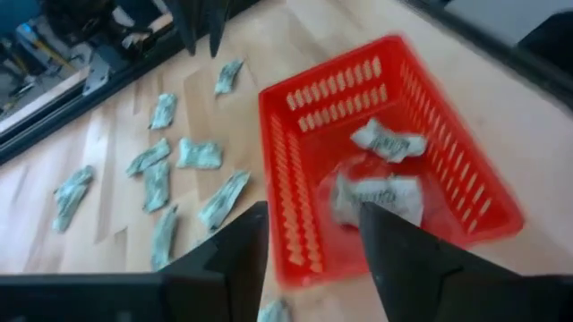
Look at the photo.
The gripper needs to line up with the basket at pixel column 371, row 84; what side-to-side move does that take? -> 2.1 inches to the right
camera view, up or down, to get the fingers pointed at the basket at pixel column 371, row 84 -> up
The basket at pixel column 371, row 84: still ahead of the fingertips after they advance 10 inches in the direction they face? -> no
